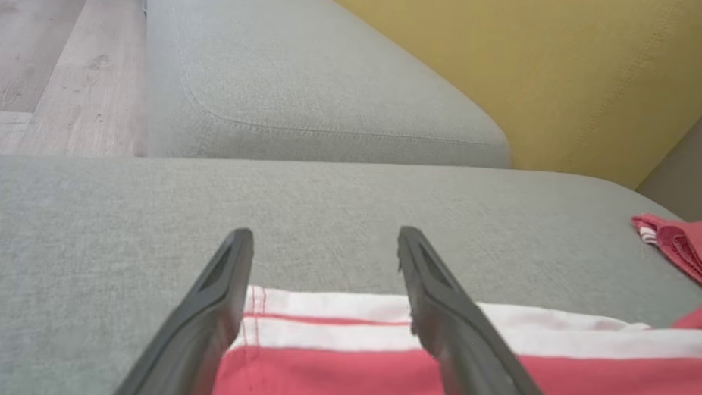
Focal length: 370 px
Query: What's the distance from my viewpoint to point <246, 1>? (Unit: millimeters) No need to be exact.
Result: 750 mm
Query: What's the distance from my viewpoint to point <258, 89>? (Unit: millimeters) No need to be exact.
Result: 452 mm
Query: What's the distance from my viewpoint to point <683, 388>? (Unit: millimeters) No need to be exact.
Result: 175 mm
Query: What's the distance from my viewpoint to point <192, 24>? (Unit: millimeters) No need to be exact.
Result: 592 mm
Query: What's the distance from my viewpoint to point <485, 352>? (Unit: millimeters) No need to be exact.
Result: 69 mm
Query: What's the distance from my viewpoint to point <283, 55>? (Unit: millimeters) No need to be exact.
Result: 543 mm
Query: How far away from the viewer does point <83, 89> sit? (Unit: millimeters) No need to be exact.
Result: 963 mm
